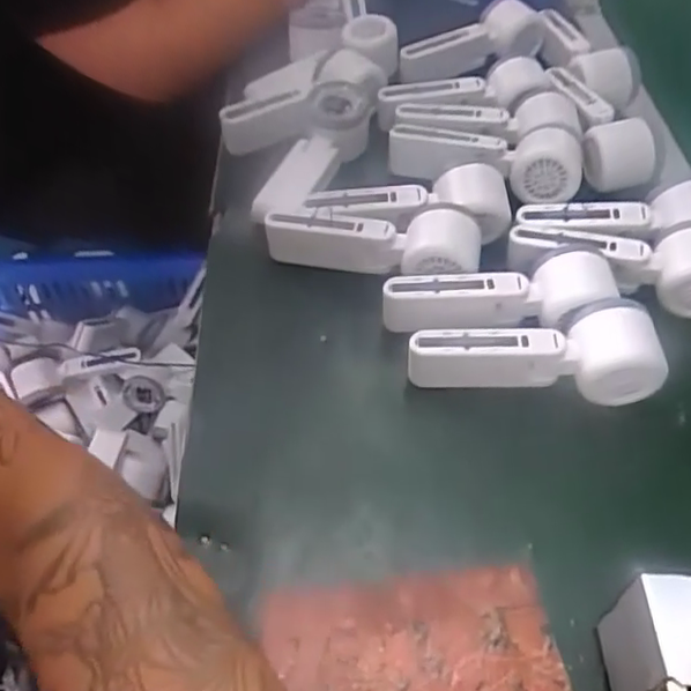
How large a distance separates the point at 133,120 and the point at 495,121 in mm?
401

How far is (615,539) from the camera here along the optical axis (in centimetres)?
42.0

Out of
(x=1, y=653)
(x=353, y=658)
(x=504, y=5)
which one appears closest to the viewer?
(x=353, y=658)

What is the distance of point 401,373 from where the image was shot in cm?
48.7

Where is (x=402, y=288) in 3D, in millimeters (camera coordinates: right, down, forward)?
(40, -40, 488)

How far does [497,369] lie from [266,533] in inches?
7.21

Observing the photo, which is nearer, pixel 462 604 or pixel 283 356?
pixel 462 604

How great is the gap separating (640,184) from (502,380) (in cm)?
25.6

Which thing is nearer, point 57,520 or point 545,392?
point 57,520

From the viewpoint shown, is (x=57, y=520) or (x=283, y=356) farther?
(x=283, y=356)

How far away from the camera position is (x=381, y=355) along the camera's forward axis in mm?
500

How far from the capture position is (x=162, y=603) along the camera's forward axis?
0.282m

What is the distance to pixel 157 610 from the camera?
0.918ft

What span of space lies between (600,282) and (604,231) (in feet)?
0.241

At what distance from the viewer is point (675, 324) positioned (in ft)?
1.687

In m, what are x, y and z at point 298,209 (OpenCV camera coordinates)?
(-0.036, -0.104, 0.529)

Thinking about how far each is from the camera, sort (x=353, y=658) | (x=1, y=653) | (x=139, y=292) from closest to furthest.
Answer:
1. (x=353, y=658)
2. (x=1, y=653)
3. (x=139, y=292)

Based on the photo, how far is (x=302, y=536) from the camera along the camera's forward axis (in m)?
0.415

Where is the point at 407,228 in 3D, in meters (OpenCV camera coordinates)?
(0.046, -0.088, 0.521)

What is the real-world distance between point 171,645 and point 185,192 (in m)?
0.636

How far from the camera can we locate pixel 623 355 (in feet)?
1.467

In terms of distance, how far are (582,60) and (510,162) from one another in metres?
0.159

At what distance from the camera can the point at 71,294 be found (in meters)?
1.005
